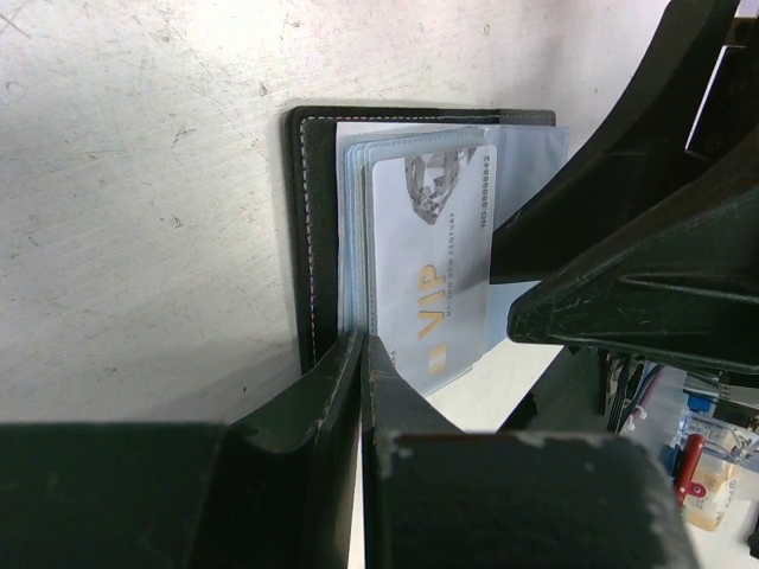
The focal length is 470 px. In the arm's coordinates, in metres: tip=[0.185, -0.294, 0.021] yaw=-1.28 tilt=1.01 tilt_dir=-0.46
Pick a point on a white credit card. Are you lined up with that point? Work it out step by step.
White credit card: pixel (431, 200)
Where the gripper would land if lowered vertically: (346, 338)
Gap right in the image ≈ 0.023 m
Gap up in the image ≈ 0.044 m
Image right, in the arm's axes = (cos(yaw), sin(yaw)) = (cos(-1.28), sin(-1.28)) = (0.287, -0.958)
Image up, in the arm's axes = (-sin(yaw), cos(yaw)) = (0.958, 0.287)
Move = gap right × image right + gap up × image up = 0.023 × (0.287, -0.958) + 0.044 × (0.958, 0.287) = (0.049, -0.009) m
Target = tip + move = (0.185, -0.294) + (0.049, -0.009) = (0.234, -0.303) m
Length of the move = √(0.049² + (-0.009)²) = 0.050 m
Lined up (within 0.02 m)? 0.050 ≥ 0.02, so no
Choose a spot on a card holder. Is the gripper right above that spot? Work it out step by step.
Card holder: pixel (310, 125)
Where the gripper would land if lowered vertically: (346, 338)
Gap right in the image ≈ -0.017 m
Gap up in the image ≈ 0.065 m
Image right, in the arm's axes = (cos(yaw), sin(yaw)) = (cos(-1.28), sin(-1.28)) = (0.287, -0.958)
Image up, in the arm's axes = (-sin(yaw), cos(yaw)) = (0.958, 0.287)
Move = gap right × image right + gap up × image up = -0.017 × (0.287, -0.958) + 0.065 × (0.958, 0.287) = (0.057, 0.035) m
Target = tip + move = (0.185, -0.294) + (0.057, 0.035) = (0.242, -0.259) m
Length of the move = √(0.057² + 0.035²) = 0.067 m
Lined up (within 0.02 m)? 0.067 ≥ 0.02, so no
